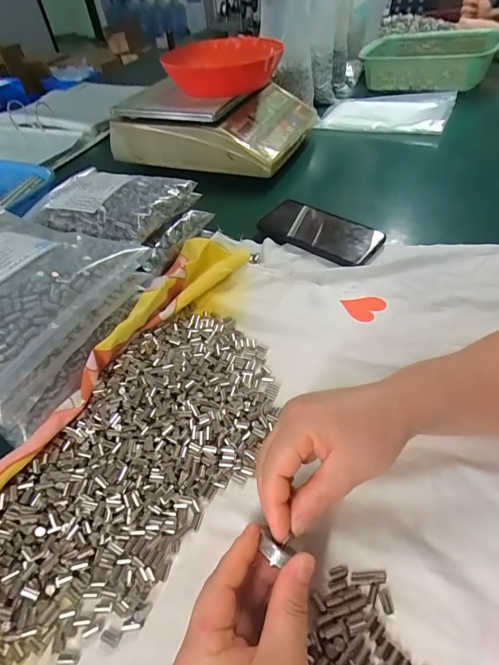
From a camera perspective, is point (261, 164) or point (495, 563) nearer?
point (495, 563)

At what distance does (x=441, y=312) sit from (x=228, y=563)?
322 millimetres

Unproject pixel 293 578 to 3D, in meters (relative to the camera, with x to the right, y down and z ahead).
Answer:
(0.024, 0.131, 0.199)

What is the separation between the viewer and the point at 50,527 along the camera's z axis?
0.270 meters

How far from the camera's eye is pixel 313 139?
0.776 metres

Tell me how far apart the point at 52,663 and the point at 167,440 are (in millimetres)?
145

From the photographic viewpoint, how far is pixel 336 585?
9.37 inches

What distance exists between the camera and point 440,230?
492mm

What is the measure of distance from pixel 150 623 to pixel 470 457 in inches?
10.00

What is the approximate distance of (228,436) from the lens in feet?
1.014

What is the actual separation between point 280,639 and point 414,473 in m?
0.154

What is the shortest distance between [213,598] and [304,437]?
0.310 feet

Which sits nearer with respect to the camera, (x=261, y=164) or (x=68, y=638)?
(x=68, y=638)

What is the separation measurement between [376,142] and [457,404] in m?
0.668

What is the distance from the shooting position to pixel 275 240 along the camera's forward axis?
505 millimetres

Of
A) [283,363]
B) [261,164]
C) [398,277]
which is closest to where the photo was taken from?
[283,363]

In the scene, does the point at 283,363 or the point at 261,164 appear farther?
the point at 261,164

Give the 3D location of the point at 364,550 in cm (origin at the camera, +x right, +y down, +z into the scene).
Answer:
(7.7, 14.5, 24.9)

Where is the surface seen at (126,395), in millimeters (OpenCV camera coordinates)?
(-110, 56, 331)

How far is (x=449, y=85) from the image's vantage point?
0.825m

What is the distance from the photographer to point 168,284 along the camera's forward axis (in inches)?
15.81

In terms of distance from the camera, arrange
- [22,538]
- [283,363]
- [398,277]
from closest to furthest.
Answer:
[22,538]
[283,363]
[398,277]

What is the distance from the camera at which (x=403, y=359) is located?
35.9cm
